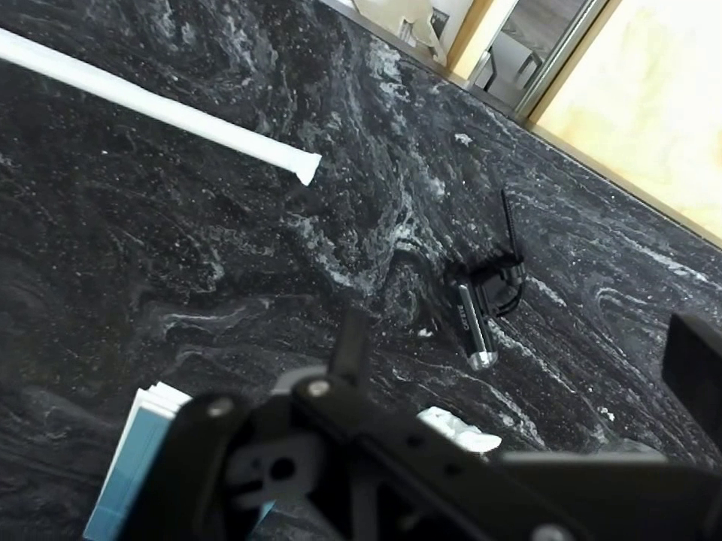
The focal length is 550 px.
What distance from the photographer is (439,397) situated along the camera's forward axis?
47.9cm

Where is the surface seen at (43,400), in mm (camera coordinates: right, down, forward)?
(-300, 124, 556)

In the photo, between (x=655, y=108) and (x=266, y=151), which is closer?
(x=266, y=151)

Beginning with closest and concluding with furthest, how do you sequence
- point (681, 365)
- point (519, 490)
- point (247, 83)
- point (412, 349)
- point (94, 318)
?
1. point (519, 490)
2. point (681, 365)
3. point (247, 83)
4. point (412, 349)
5. point (94, 318)

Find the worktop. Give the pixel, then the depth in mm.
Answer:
[114,285], 477 mm

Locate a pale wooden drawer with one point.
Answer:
[655, 128]

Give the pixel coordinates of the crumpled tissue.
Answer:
(459, 430)

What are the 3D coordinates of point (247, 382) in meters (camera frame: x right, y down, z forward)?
(-0.100, 0.101, 0.506)

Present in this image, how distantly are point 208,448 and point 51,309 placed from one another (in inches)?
18.36

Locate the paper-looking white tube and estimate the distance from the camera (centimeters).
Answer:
(152, 107), 39.6 centimeters

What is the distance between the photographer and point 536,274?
0.41 m

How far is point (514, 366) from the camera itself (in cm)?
44.9

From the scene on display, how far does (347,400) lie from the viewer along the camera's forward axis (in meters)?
0.11

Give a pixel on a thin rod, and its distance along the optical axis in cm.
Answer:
[509, 225], 38.6 cm

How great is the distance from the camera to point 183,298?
0.47 meters

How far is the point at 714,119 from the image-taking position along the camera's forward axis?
18.11 inches

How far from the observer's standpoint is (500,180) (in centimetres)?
37.5

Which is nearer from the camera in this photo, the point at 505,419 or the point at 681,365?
the point at 681,365

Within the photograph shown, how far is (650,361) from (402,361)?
20.0 cm

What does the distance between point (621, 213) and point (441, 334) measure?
0.546 feet

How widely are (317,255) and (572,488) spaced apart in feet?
1.16

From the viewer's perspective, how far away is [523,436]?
48.6cm
